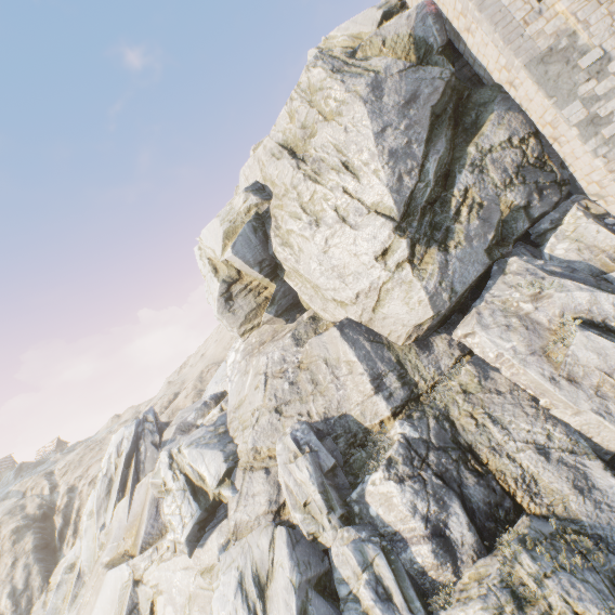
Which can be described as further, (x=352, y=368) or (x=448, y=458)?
(x=352, y=368)

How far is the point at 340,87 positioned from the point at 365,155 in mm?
3745

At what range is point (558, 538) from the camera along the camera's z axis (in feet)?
32.2

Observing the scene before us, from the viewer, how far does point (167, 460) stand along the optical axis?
18068 mm

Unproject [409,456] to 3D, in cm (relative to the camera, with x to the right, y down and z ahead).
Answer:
(366, 535, 1260)

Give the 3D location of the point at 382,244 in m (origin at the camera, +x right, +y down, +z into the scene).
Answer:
(3.20, -2.71, 14.92)

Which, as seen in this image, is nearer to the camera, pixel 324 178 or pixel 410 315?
pixel 410 315

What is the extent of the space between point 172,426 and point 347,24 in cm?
2596

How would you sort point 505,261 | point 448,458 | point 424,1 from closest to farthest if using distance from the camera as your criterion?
point 448,458, point 505,261, point 424,1

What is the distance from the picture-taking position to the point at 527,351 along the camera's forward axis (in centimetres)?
1293

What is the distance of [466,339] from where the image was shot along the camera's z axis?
14645 mm

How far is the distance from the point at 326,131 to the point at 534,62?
8.46m

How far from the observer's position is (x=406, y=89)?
1551cm

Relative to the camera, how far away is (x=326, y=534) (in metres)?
12.2

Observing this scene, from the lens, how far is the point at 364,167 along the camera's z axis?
15.3 metres

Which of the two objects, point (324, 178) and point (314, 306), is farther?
point (314, 306)

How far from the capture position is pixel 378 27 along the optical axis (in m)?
18.0

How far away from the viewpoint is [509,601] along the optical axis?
8.79 m

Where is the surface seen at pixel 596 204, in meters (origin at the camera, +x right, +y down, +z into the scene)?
(12.07, -4.34, 14.92)

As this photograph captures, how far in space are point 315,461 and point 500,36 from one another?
17987 mm

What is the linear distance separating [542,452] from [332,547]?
770cm

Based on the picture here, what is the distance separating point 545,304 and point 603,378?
2985 millimetres

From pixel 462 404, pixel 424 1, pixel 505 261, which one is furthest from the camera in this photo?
pixel 424 1
